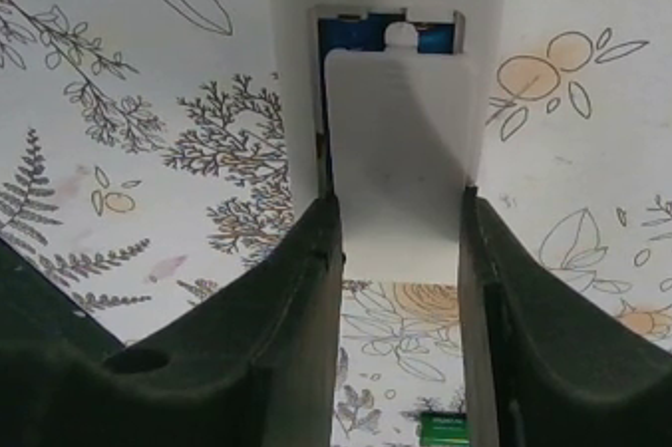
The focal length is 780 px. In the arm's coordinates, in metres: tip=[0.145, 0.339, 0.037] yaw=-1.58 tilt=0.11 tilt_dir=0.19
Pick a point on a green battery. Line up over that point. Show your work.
Green battery: at (442, 430)
Where the gripper would land: (403, 212)
Gap right in the image ≈ 0.011 m
Gap up in the image ≈ -0.143 m
Image right, in the arm's axes = (cos(yaw), sin(yaw)) = (cos(-1.58), sin(-1.58)) = (-0.009, -1.000)
Image up, in the arm's axes = (-sin(yaw), cos(yaw)) = (1.000, -0.009)
Move = gap right · image right + gap up · image up = 0.011 · (-0.009, -1.000) + (-0.143) · (1.000, -0.009) = (-0.143, -0.010) m
Target = tip + move = (0.145, 0.339) + (-0.143, -0.010) = (0.002, 0.329) m
Distance to move = √((-0.143)² + (-0.010)²) = 0.143 m
Lined up already (within 0.02 m)? 0.143 ≥ 0.02, so no
